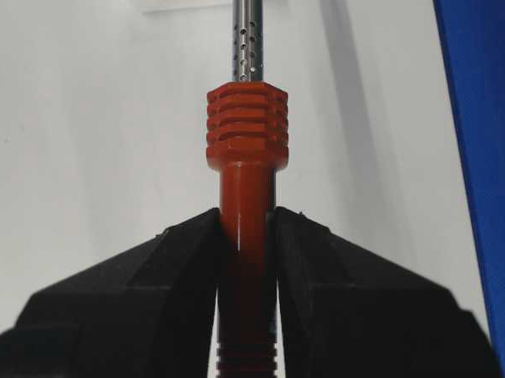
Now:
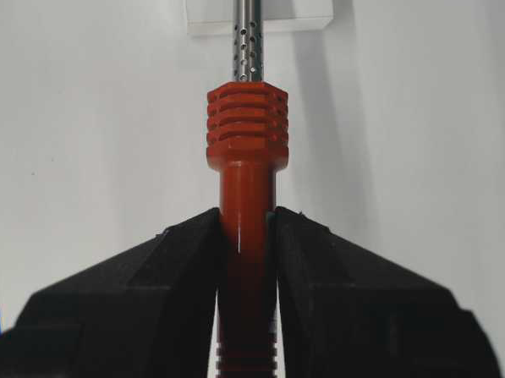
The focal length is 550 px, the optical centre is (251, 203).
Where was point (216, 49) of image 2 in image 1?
[165, 24]
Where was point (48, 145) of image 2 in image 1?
[19, 116]
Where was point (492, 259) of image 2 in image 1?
[426, 199]
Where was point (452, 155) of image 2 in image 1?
[383, 108]
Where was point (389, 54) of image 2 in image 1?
[320, 22]
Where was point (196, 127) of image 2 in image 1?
[151, 94]
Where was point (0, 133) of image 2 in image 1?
out of view
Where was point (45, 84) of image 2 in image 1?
[13, 62]
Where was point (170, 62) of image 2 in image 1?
[124, 37]
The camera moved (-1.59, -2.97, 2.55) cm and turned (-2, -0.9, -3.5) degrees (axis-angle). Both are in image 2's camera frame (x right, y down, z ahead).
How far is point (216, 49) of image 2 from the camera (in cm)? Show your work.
Same point in image 1: (165, 24)
Lens distortion: small
Without the rotation = (165, 24) rotated by (2, 0.9, 3.5) degrees = (185, -2)
Disparity in y = -2 - 49 = -51 px
Pixels from centre = -2 - 203 = -205 px
Depth = (focal length * move down - pixels from centre * move ahead) / disparity = (550 * (-2.97) - (-205) * 2.55) / (-51) = (-1633.5 - (-522.75)) / (-51) = -1110.75 / (-51) = 21.8 cm
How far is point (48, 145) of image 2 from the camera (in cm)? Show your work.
Same point in image 1: (19, 116)
Lens distortion: small
Without the rotation = (19, 116) rotated by (2, 0.9, 3.5) degrees = (34, 83)
Disparity in y = 83 - 145 = -62 px
Pixels from centre = 83 - 203 = -120 px
Depth = (focal length * move down - pixels from centre * move ahead) / disparity = (550 * (-2.97) - (-120) * 2.55) / (-62) = (-1633.5 - (-306)) / (-62) = -1327.5 / (-62) = 21.4 cm
